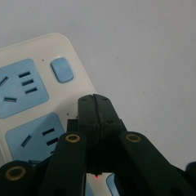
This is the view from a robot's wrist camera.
I'd like the real length of the blue switch button located at (x=61, y=69), please. (in meters) Just the number.
0.018
What does the blue switch button located at (x=61, y=69) measure across in meters? Just the number.
0.012
Need depth of the blue switch button located at (x=61, y=69) from the camera. (in meters) Just the number.
0.125
What distance separates the socket located at (x=15, y=86) from the camera in meters? Just the number.
0.118
